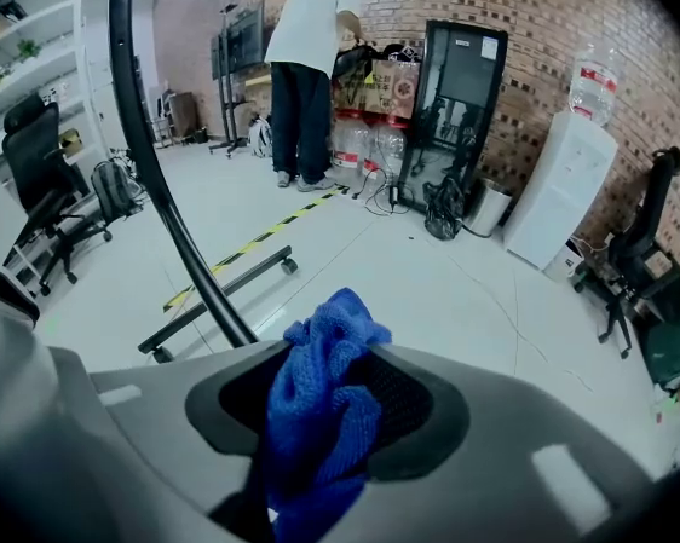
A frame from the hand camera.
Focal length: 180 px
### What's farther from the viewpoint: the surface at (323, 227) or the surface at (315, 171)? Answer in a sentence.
Of the surface at (323, 227) and the surface at (315, 171), the one farther from the camera is the surface at (315, 171).

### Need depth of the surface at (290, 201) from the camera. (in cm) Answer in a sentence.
The camera is separated from the surface at (290, 201) by 97.4 centimeters.

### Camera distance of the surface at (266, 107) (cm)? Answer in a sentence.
From where the picture was taken, the surface at (266, 107) is about 145.7 centimeters away.

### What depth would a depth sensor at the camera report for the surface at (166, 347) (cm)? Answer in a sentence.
The range from the camera to the surface at (166, 347) is 40.0 centimeters.

